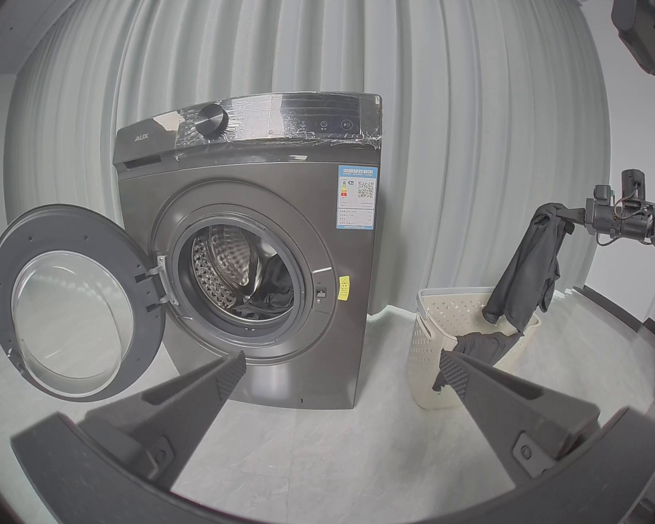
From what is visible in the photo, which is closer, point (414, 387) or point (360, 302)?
point (360, 302)

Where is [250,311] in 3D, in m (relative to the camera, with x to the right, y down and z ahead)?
(-0.231, 0.149, 0.599)

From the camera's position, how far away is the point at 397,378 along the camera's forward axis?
0.724 m

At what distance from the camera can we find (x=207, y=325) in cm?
48.6

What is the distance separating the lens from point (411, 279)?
1040 mm

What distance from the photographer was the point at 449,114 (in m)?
0.695

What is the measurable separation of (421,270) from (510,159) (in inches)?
31.48

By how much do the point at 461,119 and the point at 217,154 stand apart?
1.027m

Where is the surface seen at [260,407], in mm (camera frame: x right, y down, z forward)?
(-230, 495, 609)

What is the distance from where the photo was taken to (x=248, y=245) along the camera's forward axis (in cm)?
71.3

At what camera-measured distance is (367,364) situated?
797 millimetres

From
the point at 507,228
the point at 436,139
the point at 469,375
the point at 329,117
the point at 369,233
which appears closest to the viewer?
the point at 469,375

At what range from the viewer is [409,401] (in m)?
0.622

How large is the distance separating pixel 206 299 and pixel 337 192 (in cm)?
45.9

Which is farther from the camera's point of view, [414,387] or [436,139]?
[436,139]

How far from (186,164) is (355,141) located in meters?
0.317

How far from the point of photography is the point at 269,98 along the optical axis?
28.8 cm

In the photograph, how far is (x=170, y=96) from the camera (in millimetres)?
646

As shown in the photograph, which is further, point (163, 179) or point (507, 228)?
point (507, 228)

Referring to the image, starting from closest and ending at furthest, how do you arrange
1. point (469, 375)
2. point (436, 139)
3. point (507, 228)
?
point (469, 375)
point (436, 139)
point (507, 228)

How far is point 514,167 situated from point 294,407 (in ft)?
4.900

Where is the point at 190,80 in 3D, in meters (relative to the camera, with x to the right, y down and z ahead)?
(-0.659, -0.838, 0.659)

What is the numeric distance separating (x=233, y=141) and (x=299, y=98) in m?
0.135
